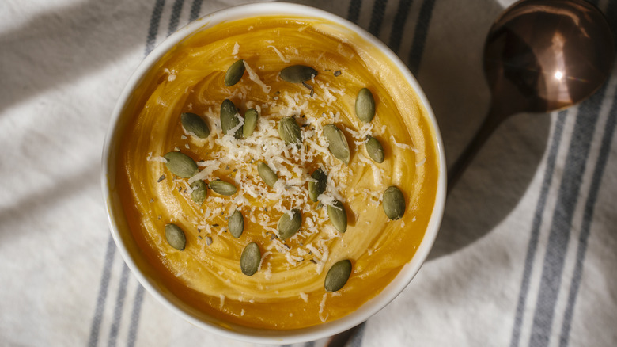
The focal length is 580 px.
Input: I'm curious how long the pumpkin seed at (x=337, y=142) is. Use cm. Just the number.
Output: 1.4
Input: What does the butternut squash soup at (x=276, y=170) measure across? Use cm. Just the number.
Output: 10.3
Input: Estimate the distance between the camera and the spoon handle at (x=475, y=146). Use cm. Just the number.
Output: 20.1
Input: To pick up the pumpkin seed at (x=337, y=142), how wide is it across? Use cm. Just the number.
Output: 0.7
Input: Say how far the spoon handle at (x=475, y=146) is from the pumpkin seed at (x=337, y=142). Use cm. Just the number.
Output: 5.1
